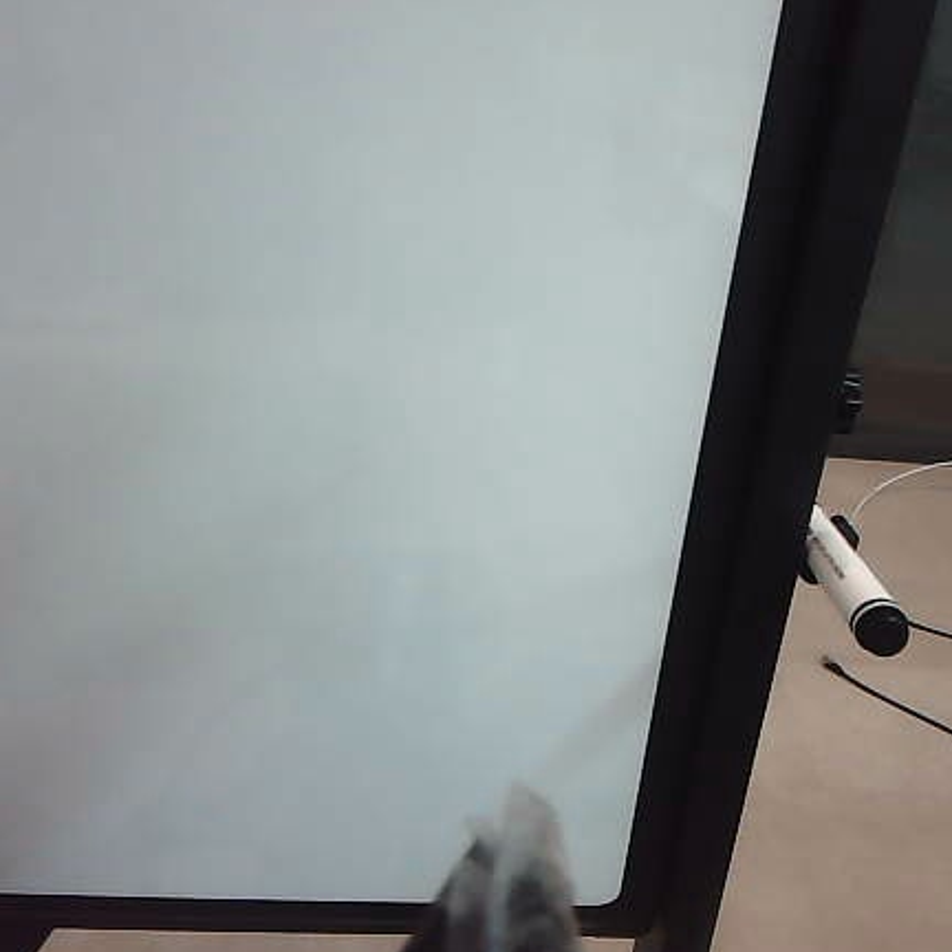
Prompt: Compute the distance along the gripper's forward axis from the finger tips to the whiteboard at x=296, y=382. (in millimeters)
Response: 203

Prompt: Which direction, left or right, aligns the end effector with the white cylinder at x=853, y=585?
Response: right

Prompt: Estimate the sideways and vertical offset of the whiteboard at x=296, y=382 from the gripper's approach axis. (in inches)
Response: 3.3 left / 2.1 down

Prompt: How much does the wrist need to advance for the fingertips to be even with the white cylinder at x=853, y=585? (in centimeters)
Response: 17.1

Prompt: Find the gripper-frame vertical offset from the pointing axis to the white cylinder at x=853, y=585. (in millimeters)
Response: 101 down

